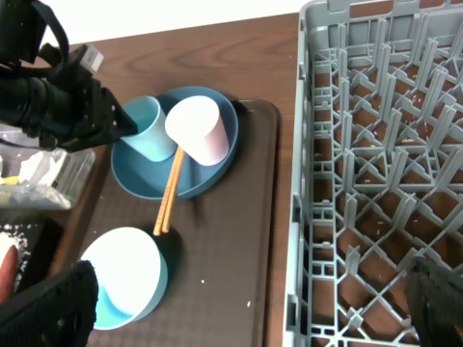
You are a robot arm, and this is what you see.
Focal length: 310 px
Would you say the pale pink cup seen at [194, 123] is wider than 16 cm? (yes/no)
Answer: no
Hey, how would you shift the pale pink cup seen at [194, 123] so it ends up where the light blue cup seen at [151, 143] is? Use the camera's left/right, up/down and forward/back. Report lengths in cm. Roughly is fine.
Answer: 7 cm to the left, then 2 cm down, then 2 cm forward
